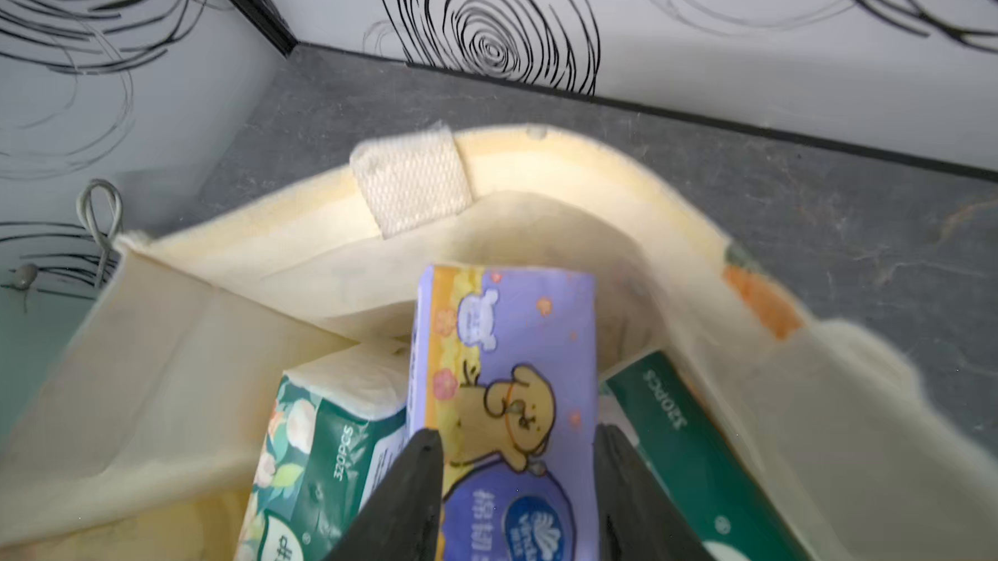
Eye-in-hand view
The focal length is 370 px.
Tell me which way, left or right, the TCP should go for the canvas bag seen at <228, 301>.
left
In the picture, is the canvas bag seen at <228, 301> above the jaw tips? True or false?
true
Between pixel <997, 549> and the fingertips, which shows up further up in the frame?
the fingertips
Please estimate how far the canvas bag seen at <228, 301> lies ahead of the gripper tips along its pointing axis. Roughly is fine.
roughly 6 centimetres
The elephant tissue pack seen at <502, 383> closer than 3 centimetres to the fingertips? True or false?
true
